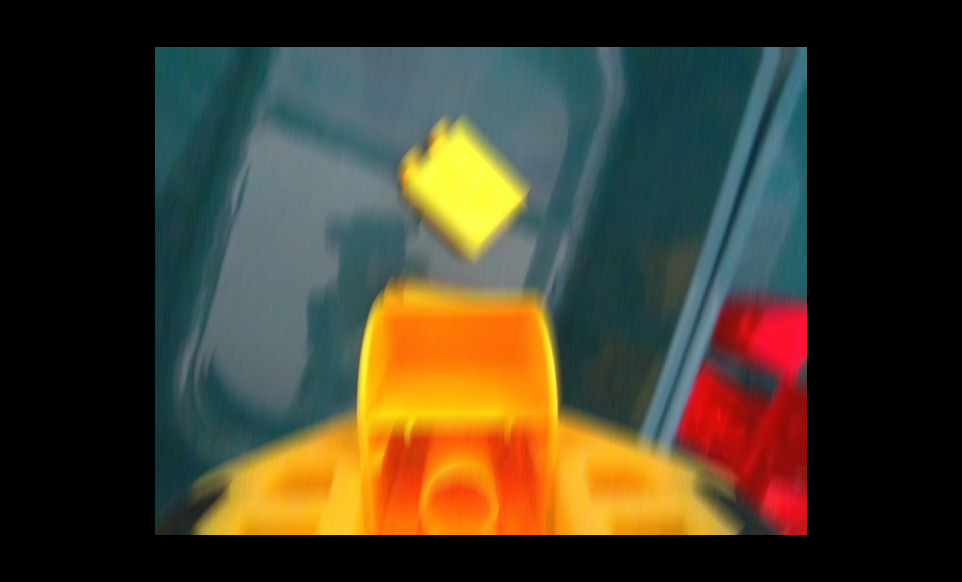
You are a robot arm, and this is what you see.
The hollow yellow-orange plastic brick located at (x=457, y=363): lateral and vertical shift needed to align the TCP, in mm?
left by 0 mm; up by 17 mm
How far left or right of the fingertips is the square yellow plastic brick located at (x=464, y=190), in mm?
right by 3 mm
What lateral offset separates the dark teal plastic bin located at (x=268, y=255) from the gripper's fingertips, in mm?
left by 73 mm
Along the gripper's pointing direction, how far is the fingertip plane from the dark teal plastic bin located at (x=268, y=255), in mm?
82 mm
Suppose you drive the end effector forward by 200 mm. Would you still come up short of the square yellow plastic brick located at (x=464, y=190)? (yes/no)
no
